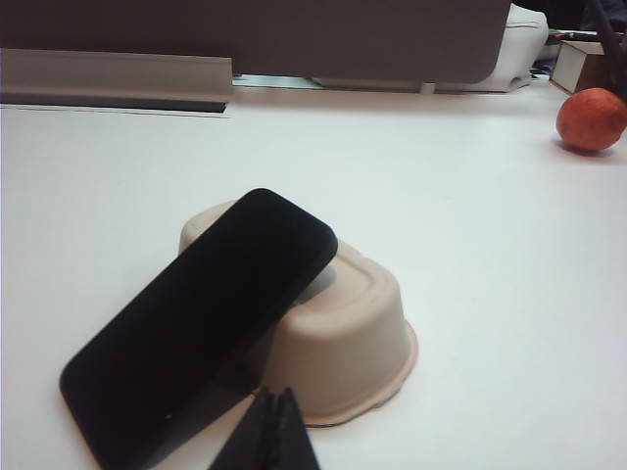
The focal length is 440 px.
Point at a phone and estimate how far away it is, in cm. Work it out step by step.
Pixel: (201, 328)
Opposite edges: (88, 445), (321, 221)
Apparent size = sqrt((321 - 88)^2 + (445 - 221)^2) = 323 px
Actual size ≈ 16.2 cm
Distance from the camera = focal length * actual size / apparent size = 440 * 16.2 / 323 = 22.1 cm
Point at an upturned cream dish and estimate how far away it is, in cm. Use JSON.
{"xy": [347, 343], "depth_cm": 23.2}
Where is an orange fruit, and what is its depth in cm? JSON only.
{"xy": [592, 118], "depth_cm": 54.3}
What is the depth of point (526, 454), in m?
0.23
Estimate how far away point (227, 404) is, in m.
0.24
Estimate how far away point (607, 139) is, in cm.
55.2
